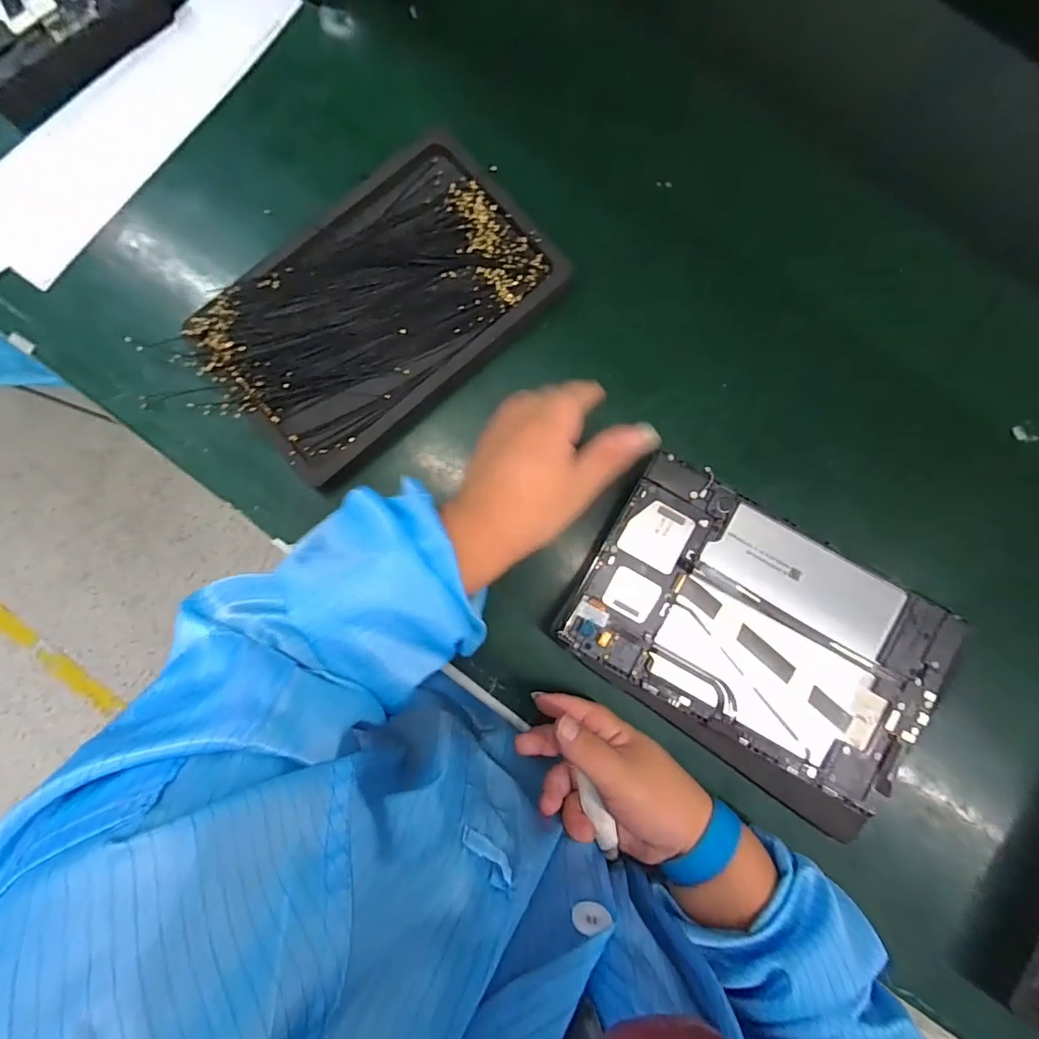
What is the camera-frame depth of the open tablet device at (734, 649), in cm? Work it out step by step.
Edges: (596, 550), (917, 741)
True size across the line of sight ≈ 25.3 cm
Size in the image = sqrt((917 - 596)^2 + (741 - 550)^2) = 374 px
Focal length ≈ 490 px
Distance = focal length * true size / size in the image = 490 * 25.3 / 374 = 33.1 cm
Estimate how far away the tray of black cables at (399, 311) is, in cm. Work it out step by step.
Edges: (220, 407), (497, 184)
True size across the line of sight ≈ 26.5 cm
Size in the image = sqrt((497 - 220)^2 + (407 - 184)^2) = 356 px
Distance = focal length * true size / size in the image = 490 * 26.5 / 356 = 36.5 cm
